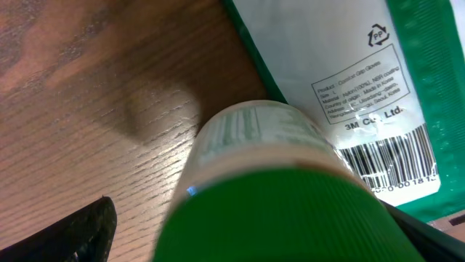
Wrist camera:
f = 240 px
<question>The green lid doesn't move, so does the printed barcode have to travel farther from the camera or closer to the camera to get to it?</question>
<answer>Closer.</answer>
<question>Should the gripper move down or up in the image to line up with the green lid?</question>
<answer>Up.</answer>
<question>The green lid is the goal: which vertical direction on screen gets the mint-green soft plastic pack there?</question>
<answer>Down.</answer>
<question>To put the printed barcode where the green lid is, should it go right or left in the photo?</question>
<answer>Left.</answer>
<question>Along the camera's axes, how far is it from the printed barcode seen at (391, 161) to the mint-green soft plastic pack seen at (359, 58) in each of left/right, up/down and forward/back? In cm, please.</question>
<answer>2.5 cm to the left / 4.5 cm up / 1.6 cm back.</answer>
